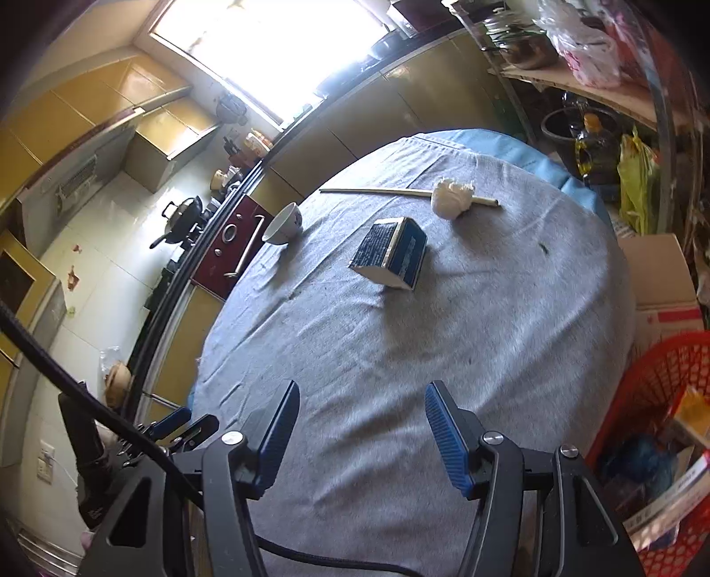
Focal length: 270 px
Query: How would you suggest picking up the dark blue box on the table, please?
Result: Grip it gently by two opposite sides, using only light pressure so that it isn't crushed.
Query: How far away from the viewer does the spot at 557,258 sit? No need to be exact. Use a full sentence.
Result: The distance between the lens and the spot at 557,258 is 0.18 m.
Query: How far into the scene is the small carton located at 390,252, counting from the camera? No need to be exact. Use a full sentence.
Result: The depth of the small carton located at 390,252 is 0.28 m.
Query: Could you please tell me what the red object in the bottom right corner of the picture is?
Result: It is a red plastic basket with assorted items inside.
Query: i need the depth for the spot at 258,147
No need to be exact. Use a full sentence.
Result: From the lens, the spot at 258,147 is about 1.66 m away.
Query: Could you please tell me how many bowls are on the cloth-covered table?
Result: One bowl.
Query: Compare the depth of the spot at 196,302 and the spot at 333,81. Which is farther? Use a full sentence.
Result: Of the spot at 196,302 and the spot at 333,81, the one with the larger depth is the spot at 333,81.
